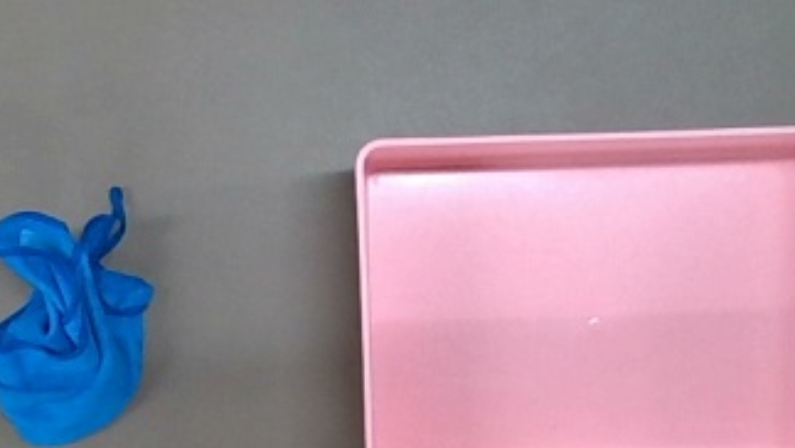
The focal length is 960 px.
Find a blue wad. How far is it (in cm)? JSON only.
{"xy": [65, 360], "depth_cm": 60.0}
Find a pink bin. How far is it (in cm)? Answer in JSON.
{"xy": [646, 340], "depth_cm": 63.7}
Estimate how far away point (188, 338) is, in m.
0.638
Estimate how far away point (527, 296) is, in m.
0.631
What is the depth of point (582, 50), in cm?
60.7
